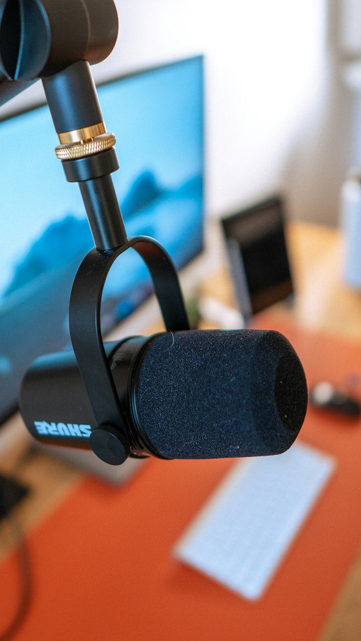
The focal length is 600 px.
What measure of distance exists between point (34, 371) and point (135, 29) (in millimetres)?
879

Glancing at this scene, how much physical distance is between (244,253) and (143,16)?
479 millimetres

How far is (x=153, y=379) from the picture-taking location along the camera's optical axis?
30 centimetres

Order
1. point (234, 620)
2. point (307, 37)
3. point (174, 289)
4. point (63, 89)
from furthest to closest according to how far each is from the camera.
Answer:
1. point (307, 37)
2. point (234, 620)
3. point (174, 289)
4. point (63, 89)

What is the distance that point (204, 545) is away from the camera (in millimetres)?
841

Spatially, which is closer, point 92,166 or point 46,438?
point 92,166

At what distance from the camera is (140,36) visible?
1069 mm

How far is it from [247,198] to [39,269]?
37.0 inches

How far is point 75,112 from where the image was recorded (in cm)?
25

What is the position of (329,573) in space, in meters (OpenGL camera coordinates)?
(0.20, -0.33, -0.81)

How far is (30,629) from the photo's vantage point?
2.50 feet

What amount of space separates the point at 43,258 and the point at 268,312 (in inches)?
25.5

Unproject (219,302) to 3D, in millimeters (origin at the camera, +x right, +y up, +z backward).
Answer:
(90, 41, -1387)

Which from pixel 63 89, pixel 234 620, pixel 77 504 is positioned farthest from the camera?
pixel 77 504

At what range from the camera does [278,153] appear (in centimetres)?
175

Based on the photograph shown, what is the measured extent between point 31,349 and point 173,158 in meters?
0.46

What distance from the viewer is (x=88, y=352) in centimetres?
27

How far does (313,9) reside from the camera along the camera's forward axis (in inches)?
67.6

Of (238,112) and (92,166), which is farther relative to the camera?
(238,112)

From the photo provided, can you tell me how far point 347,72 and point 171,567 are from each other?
1.69 m

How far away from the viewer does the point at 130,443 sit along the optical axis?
0.30 metres

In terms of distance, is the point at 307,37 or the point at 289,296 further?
the point at 307,37

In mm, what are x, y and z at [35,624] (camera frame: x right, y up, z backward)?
(-184, -386, -765)
